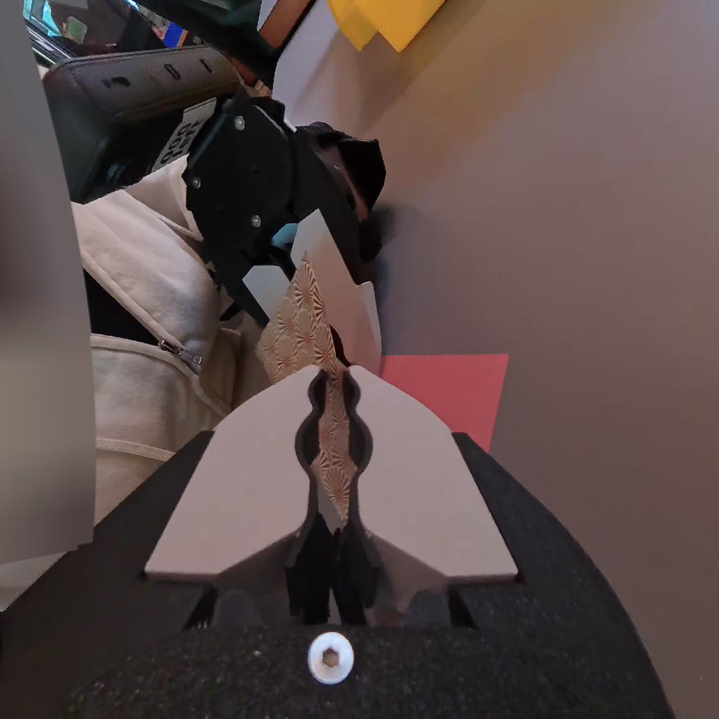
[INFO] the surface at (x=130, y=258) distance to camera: 263 mm
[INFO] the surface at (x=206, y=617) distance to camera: 55 mm
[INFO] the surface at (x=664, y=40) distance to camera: 173 mm
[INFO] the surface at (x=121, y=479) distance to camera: 223 mm
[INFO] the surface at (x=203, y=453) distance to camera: 85 mm
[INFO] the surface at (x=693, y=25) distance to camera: 166 mm
